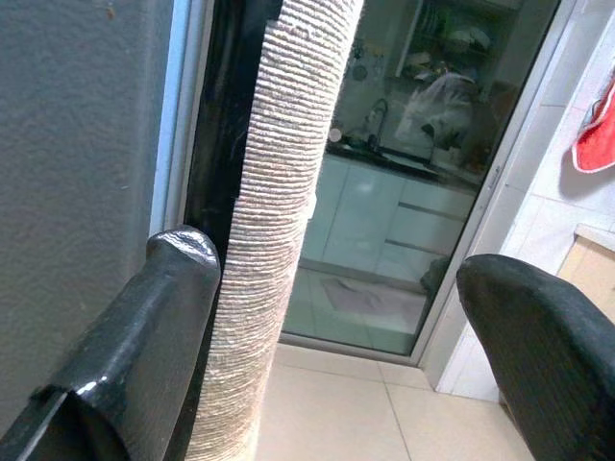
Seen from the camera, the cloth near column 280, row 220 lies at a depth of 4.1 in.
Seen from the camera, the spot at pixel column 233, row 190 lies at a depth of 3.7 in.
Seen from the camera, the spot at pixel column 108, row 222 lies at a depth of 3.9 in.
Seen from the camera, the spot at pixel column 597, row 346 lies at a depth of 2.4 in.
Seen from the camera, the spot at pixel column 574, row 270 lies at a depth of 43.9 in.
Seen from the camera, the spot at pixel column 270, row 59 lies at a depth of 3.4 in.
